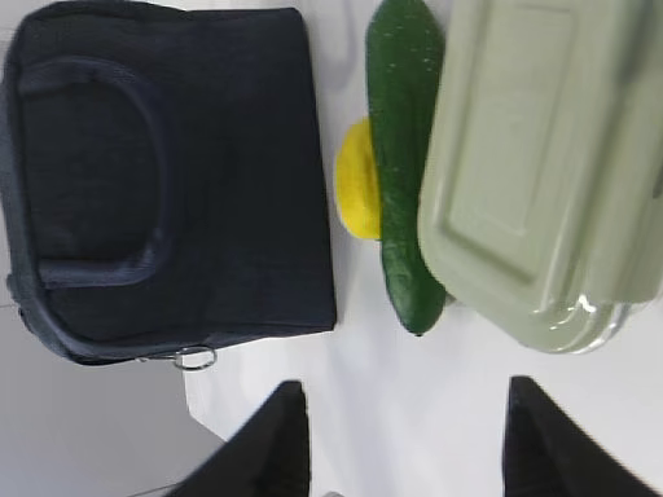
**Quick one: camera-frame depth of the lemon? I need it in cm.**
About 34.4 cm.

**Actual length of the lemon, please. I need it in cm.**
6.0 cm or so.

